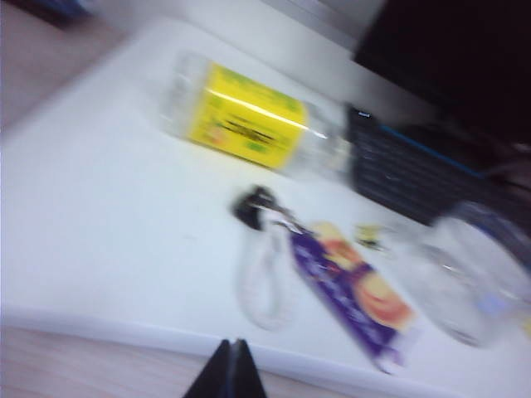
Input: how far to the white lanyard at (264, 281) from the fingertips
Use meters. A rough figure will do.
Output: It measures 0.14 m.
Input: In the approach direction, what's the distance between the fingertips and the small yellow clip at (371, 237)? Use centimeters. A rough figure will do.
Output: Something like 21 cm.
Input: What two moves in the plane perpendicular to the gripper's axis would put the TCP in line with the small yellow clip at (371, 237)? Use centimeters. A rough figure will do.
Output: It's 9 cm right and 11 cm down.
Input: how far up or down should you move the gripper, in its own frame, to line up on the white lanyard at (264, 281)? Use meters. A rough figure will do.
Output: Move 0.08 m down.
